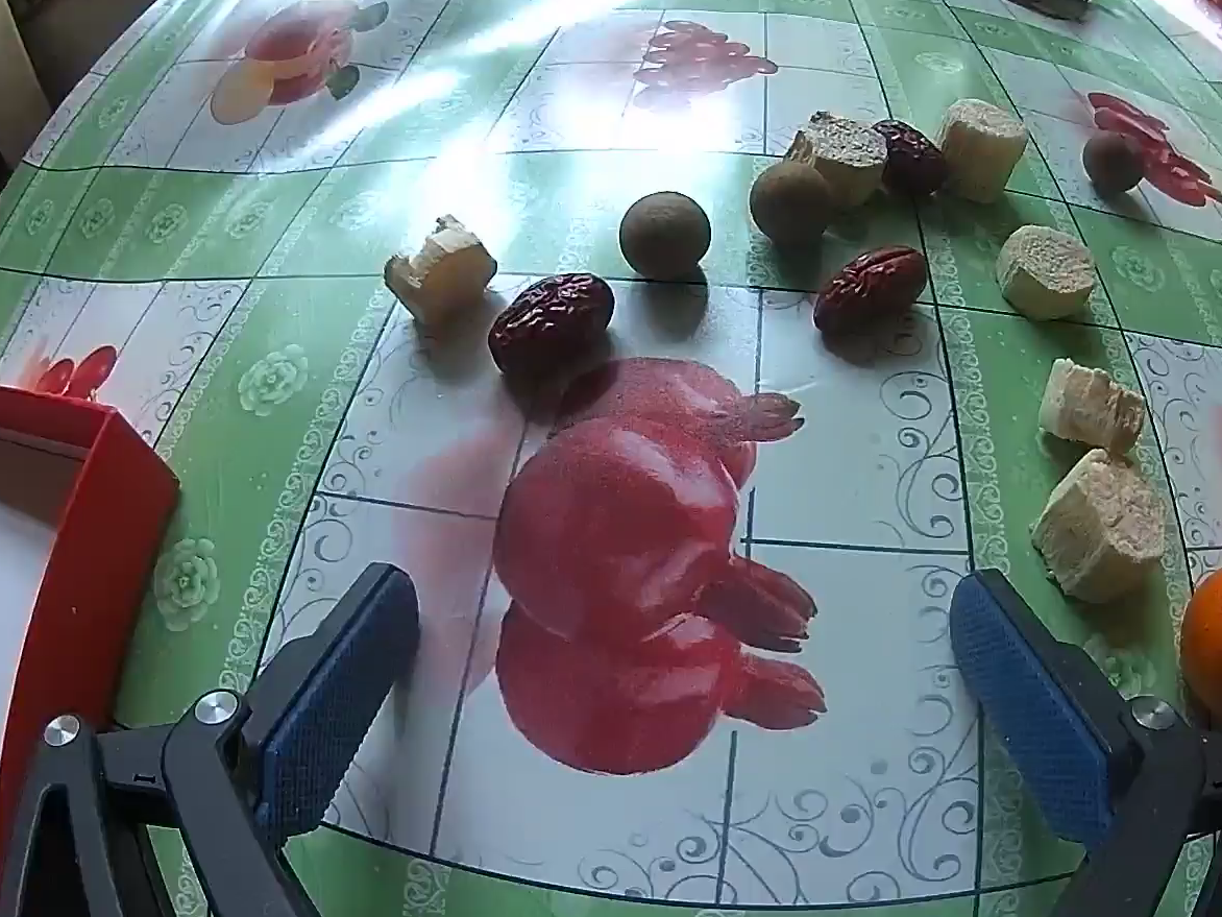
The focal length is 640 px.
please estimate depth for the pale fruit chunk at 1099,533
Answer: Its depth is about 0.103 m.
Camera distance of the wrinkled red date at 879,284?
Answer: Depth: 0.144 m.
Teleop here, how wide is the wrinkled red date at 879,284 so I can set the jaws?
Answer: I'd put it at 0.015 m.
